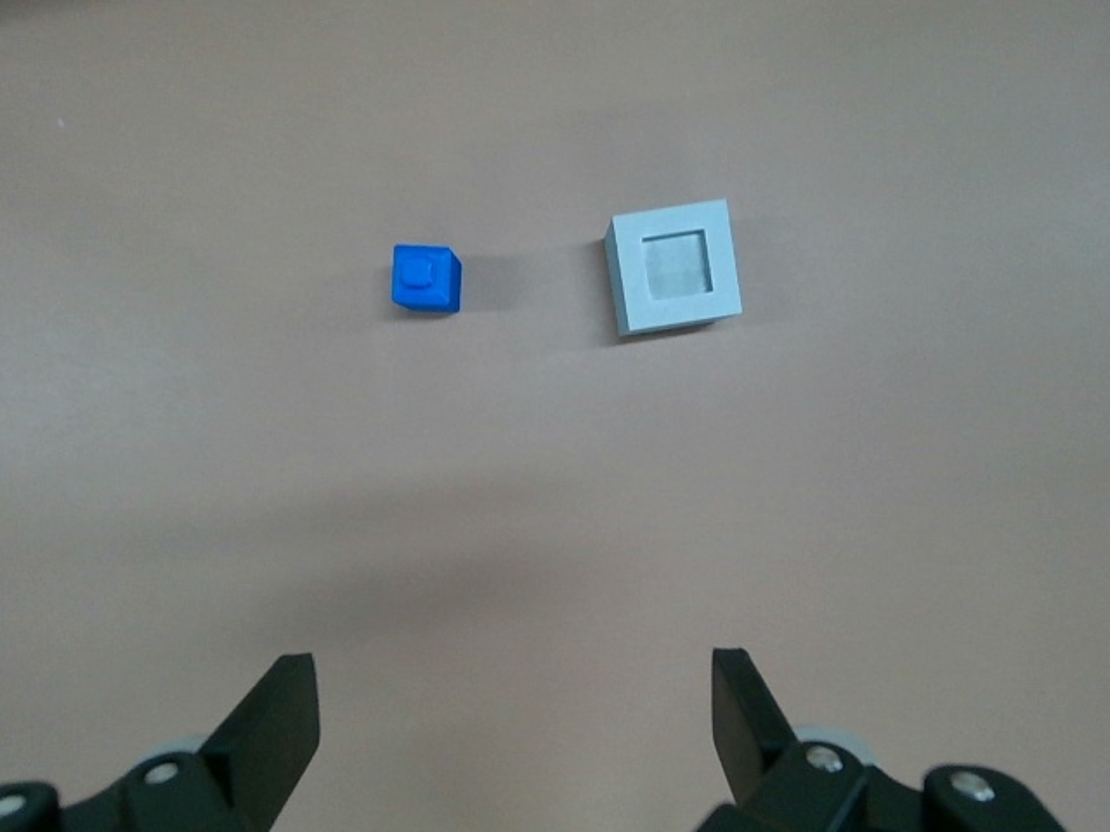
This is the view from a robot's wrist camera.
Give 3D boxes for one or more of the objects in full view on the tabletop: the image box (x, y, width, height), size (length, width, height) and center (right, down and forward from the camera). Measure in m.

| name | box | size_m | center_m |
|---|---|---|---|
| small blue cube | [392, 244, 69, 70] | [0.049, 0.049, 0.087] | [-0.102, -0.109, 0.555] |

